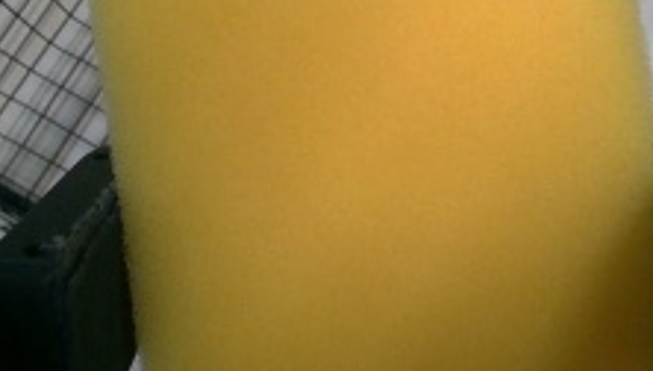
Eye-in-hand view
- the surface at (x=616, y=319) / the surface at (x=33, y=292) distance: 67 mm
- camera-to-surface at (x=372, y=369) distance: 78 mm
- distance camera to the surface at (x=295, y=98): 73 mm
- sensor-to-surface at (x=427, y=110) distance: 74 mm
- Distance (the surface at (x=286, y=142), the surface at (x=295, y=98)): 5 mm
